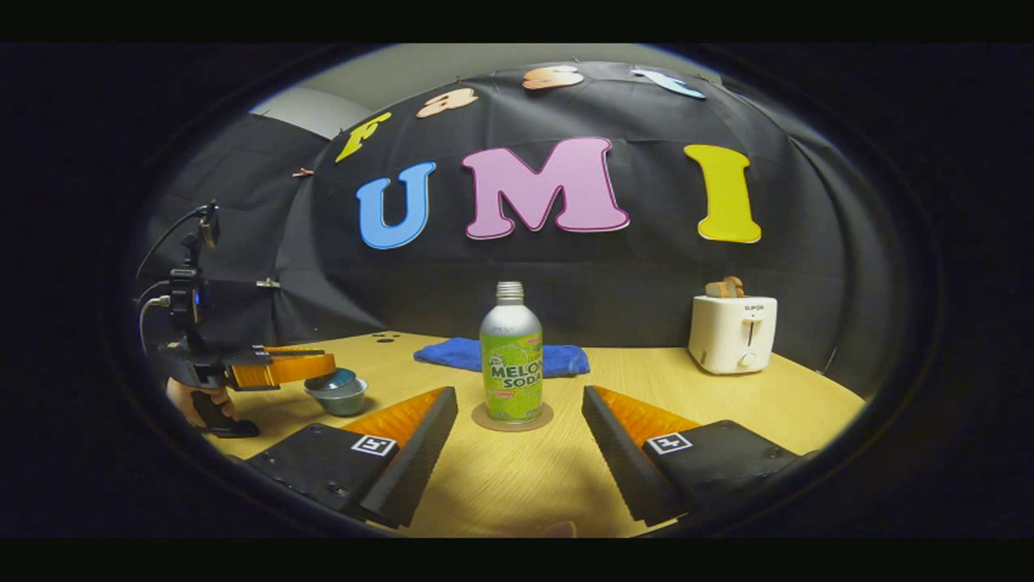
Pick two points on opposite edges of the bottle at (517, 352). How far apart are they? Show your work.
Real span ≈ 6.7 cm
Edge pixels: (481, 355), (543, 351)
Apparent span = √((543 − 481)² + (355 − 351)²) = 62 px
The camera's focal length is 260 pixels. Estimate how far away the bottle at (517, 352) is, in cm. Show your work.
Depth = focal length × real span / apparent span = 260 × 6.7 / 62 = 28.1 cm
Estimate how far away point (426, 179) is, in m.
0.615
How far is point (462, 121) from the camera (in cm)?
57.4
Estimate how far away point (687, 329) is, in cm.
51.1
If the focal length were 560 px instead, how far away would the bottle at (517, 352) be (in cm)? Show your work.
Depth = focal length × real span / apparent span = 560 × 6.7 / 62 = 60.5 cm
